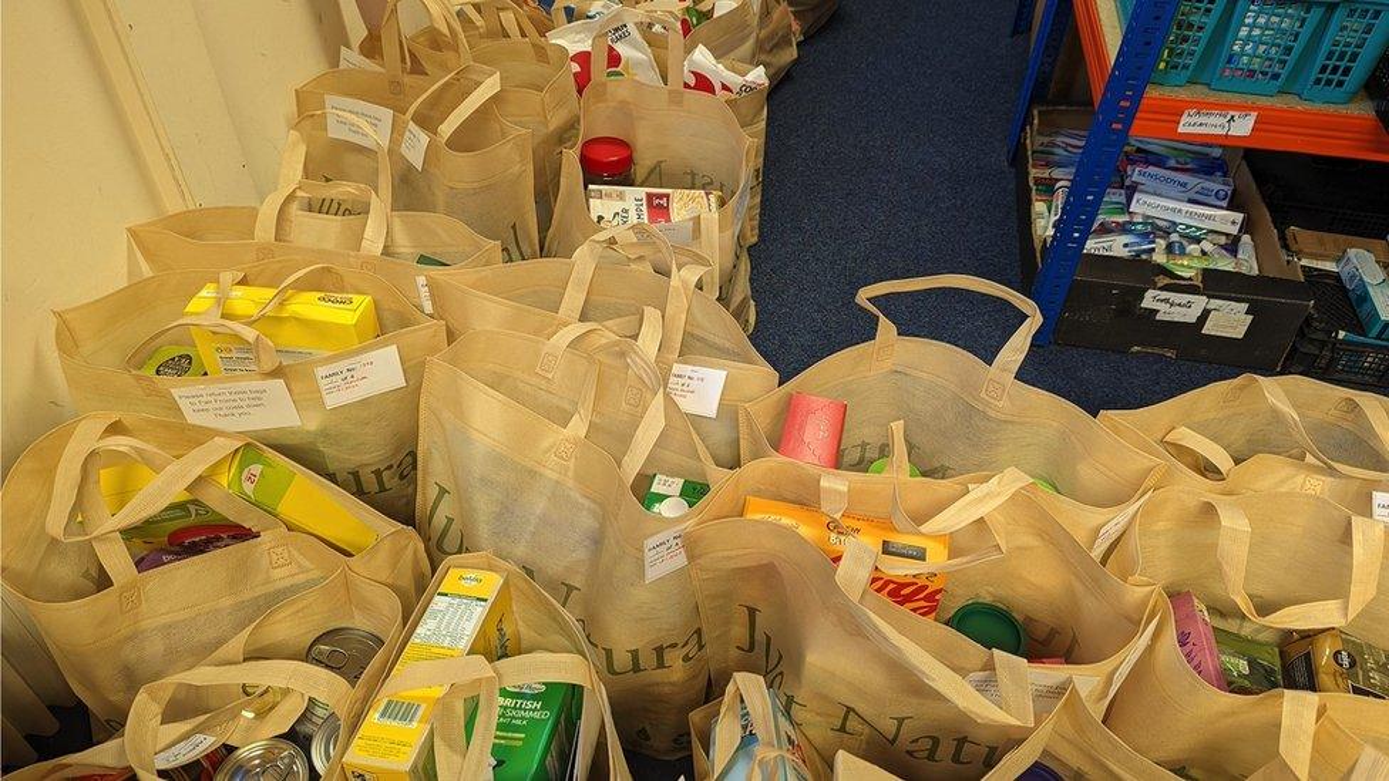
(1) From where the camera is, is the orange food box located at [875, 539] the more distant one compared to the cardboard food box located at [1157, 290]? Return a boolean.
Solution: False
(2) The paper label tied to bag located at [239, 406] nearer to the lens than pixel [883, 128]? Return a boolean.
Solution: True
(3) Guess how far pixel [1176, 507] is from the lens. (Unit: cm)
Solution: ~103.0 cm
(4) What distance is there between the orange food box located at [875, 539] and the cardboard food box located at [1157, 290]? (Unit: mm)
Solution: ~881 mm
